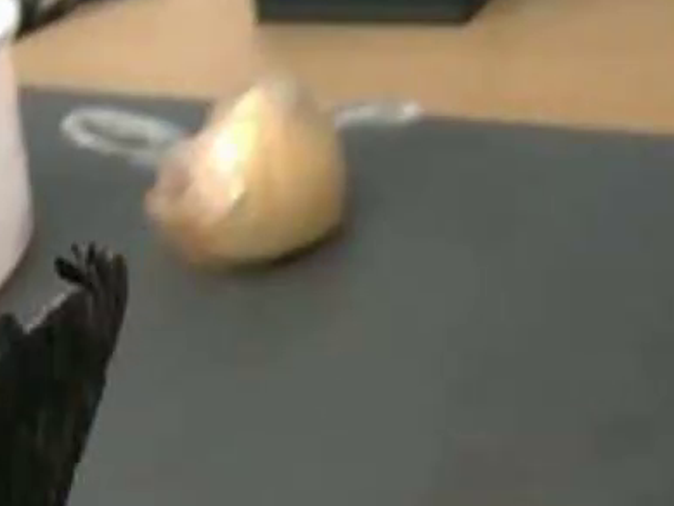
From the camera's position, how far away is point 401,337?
354mm

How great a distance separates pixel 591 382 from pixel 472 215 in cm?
12.3

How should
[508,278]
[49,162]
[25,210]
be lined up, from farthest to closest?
[49,162] → [25,210] → [508,278]

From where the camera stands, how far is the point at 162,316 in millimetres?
402

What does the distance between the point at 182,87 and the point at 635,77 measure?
13.19 inches

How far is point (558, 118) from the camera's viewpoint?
0.489m

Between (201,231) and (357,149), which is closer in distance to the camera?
(201,231)

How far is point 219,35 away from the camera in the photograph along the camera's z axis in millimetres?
745

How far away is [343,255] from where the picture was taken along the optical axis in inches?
16.32

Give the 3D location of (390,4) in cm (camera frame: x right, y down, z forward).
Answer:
(4.5, -15.0, 67.7)

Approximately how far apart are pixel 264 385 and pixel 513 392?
0.103m

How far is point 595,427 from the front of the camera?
291mm

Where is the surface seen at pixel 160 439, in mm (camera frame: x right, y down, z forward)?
(-68, 55, 334)

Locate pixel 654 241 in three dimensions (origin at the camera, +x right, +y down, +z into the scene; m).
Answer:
(0.145, -0.004, 0.370)

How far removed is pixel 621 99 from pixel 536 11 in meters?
0.171

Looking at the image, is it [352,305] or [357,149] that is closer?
[352,305]

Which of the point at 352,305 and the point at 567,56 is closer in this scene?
the point at 352,305

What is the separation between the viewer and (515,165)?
1.477 ft

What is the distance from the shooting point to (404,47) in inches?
25.06

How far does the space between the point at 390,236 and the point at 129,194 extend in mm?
181

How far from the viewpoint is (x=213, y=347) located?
37.4cm

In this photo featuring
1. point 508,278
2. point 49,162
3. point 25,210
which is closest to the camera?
point 508,278

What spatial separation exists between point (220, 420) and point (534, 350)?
127mm
